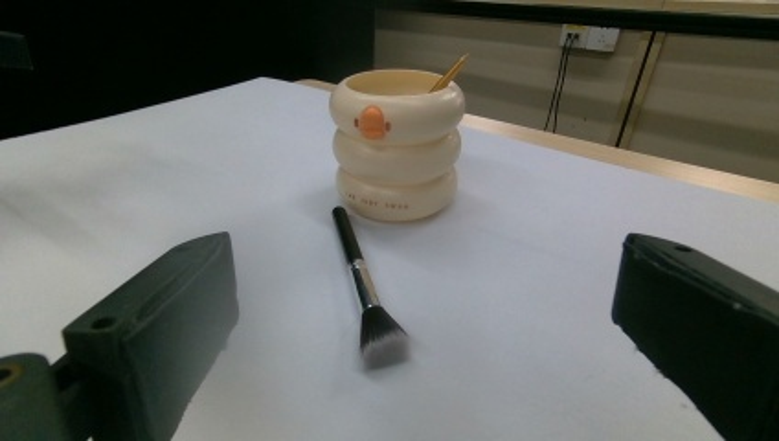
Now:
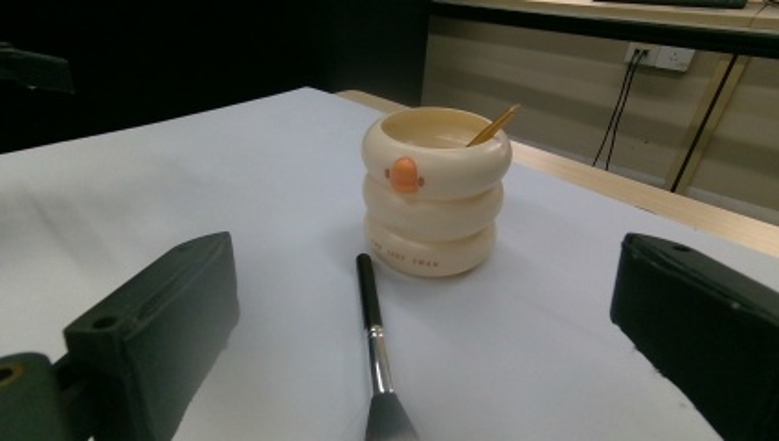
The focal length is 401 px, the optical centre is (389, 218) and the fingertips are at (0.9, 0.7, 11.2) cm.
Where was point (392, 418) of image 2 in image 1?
[381, 322]
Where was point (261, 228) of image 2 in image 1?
[236, 198]
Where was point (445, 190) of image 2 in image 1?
[410, 134]
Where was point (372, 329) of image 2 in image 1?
[354, 263]
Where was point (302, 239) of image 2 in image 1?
[278, 203]
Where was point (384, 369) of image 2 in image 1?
[369, 290]
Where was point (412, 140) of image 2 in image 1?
[376, 93]
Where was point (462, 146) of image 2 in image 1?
[421, 94]
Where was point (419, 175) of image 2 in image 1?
[386, 120]
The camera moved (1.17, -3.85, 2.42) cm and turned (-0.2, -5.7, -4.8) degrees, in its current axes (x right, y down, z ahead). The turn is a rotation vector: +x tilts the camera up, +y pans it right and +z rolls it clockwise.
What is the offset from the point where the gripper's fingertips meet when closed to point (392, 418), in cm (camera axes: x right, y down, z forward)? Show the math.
Match in image 1: (381, 322)
Lens distortion: small
Without the rotation = (381, 322) rotated by (0.2, 5.7, 4.8) degrees = (412, 321)
Disparity in y = 321 - 418 = -97 px
Pixels from centre = 321 - 218 = 103 px
Depth = (focal length × move down - pixels from centre × move ahead) / disparity = (401 × (-3.85) - 103 × 2.42) / (-97) = (-1543.85 - 249.26) / (-97) = -1793.11 / (-97) = 18.5 cm
Right of the camera = (x - centre x) × depth / focal length = (392 - 389) × 18.5 / 401 = 0.1 cm
Down from the camera = (y - centre y) × depth / focal length = (418 - 218) × 18.5 / 401 = 9.2 cm
From the fingertips = (right, down, depth) - fingertips = (0.1, 9.2, 18.5) - (0.9, 0.7, 11.2) = (-0.8, 8.5, 7.3) cm
Between the fingers? no
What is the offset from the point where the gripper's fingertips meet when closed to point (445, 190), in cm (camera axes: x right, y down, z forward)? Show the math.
Match in image 1: (410, 134)
Lens distortion: small
Without the rotation = (410, 134) rotated by (0.2, 5.7, 4.8) degrees = (457, 135)
Disparity in y = 135 - 190 = -55 px
Pixels from centre = 135 - 218 = -83 px
Depth = (focal length × move down - pixels from centre × move ahead) / disparity = (401 × (-3.85) - (-83) × 2.42) / (-55) = (-1543.85 - (-200.86)) / (-55) = -1342.99 / (-55) = 24.4 cm
Right of the camera = (x - centre x) × depth / focal length = (445 - 389) × 24.4 / 401 = 3.4 cm
Down from the camera = (y - centre y) × depth / focal length = (190 - 218) × 24.4 / 401 = -1.7 cm
From the fingertips = (right, down, depth) - fingertips = (3.4, -1.7, 24.4) - (0.9, 0.7, 11.2) = (2.5, -2.4, 13.2) cm
Between the fingers? no
